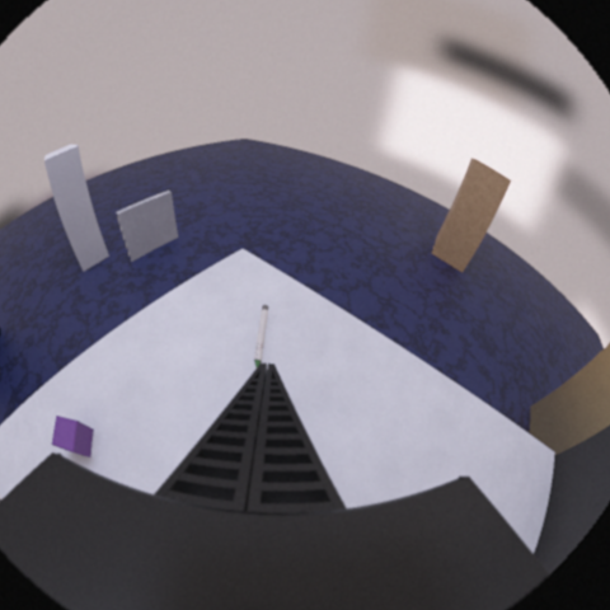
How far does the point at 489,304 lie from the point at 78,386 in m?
2.325

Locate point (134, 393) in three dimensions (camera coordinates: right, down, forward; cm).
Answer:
(-18.2, 9.8, 19.7)

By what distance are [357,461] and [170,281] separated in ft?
4.266

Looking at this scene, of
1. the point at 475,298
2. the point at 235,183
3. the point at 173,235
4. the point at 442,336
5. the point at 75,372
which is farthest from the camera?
the point at 235,183

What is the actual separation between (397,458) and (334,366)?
0.130 metres

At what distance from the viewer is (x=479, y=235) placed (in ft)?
5.100

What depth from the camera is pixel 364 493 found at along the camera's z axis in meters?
0.176

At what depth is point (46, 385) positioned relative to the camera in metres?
0.156

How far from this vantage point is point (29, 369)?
1.904 ft

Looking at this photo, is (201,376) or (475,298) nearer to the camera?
(201,376)

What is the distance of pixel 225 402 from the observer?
0.219 m

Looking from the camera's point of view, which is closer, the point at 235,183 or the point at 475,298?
the point at 475,298

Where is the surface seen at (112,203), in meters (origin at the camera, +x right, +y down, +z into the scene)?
(-1.998, -1.053, 1.735)

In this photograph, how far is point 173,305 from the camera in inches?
11.29

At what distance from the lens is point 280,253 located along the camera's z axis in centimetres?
150.4

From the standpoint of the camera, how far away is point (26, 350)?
0.624 m

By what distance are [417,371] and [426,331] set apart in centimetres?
112.7
